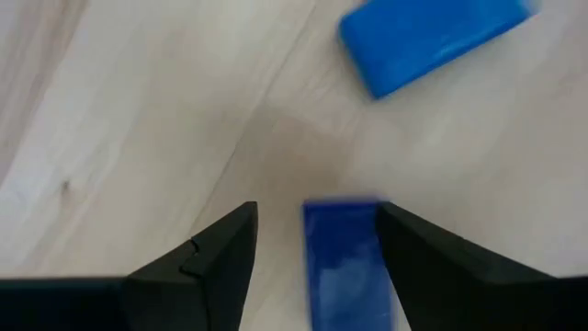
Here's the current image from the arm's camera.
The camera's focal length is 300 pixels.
Of the surface at [173, 141] and the brighter blue block at pixel [432, 37], which is a longer way from the camera? Use a full sentence.
Ranking the surface at [173, 141] and the brighter blue block at pixel [432, 37] by depth, the farther comes out as the surface at [173, 141].

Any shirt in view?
No.

How far is the small navy block from where the picture was taken? A rough figure will do. Use a full sentence.
The range from the camera to the small navy block is 115 mm.

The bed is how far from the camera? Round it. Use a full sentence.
I don't see a bed.

